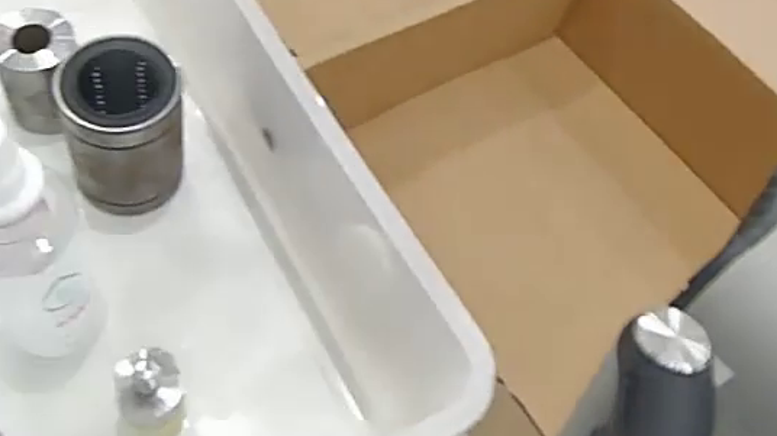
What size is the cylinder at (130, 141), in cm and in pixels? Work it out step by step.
True size: about 8.0 cm
Endpoints: (105, 39), (148, 210)
Apparent size = sqrt((148 - 105)^2 + (210 - 39)^2) = 176 px
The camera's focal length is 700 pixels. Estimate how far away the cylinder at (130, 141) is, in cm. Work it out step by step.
Depth = focal length * true size / apparent size = 700 * 8.0 / 176 = 31.8 cm
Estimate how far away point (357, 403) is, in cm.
29.4
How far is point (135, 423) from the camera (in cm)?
25.2
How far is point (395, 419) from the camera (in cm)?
27.6
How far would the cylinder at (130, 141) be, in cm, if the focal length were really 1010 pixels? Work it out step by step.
Depth = focal length * true size / apparent size = 1010 * 8.0 / 176 = 45.9 cm
